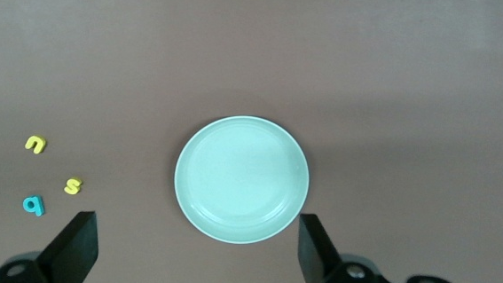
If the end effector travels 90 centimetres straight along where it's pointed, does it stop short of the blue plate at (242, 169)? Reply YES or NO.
NO.
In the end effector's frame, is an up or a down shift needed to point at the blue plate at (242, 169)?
down
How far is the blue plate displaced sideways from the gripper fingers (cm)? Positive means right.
4.3
